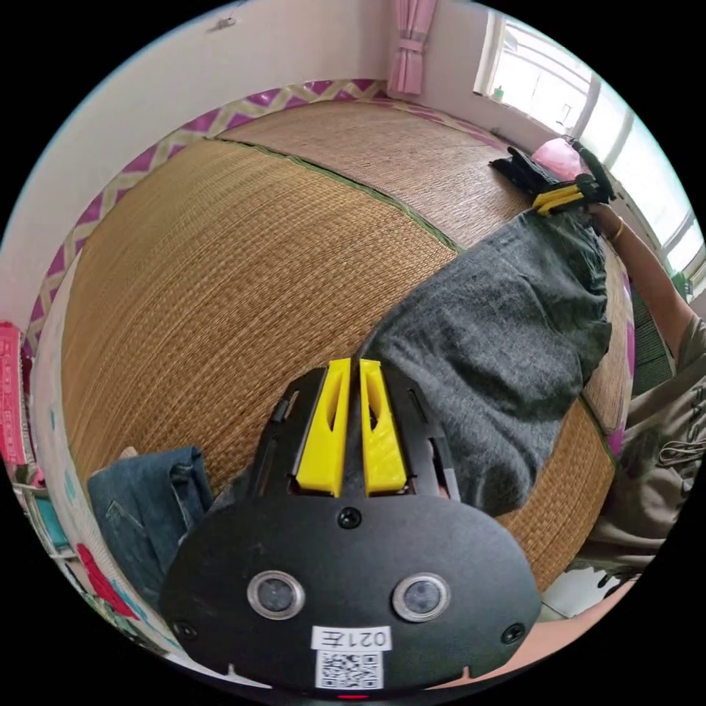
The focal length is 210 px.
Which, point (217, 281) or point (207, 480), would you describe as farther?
point (217, 281)

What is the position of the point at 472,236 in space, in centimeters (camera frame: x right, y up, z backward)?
(23.6, 24.6, -33.6)

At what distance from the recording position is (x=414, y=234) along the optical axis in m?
0.325

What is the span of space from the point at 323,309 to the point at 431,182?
1.521 ft

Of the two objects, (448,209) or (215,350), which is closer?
(215,350)

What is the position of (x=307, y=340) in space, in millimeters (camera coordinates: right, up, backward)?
(-63, 25, -265)

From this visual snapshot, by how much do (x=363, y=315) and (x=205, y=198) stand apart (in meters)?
0.575

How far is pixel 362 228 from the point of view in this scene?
32.4 cm

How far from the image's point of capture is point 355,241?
0.314m

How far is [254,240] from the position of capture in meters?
0.316

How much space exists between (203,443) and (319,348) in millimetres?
208

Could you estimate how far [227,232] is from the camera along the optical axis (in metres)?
0.326

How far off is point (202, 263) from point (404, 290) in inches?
14.49

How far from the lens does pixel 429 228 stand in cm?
33.2

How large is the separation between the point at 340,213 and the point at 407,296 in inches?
8.61

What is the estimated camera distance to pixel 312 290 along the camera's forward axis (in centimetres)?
28.5

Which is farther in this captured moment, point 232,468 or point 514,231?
point 514,231

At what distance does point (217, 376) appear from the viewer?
0.818 ft

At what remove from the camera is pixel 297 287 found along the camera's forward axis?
28.7 cm

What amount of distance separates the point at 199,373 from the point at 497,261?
1.725 ft

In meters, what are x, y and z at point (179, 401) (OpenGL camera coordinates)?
(-0.261, -0.062, -0.238)
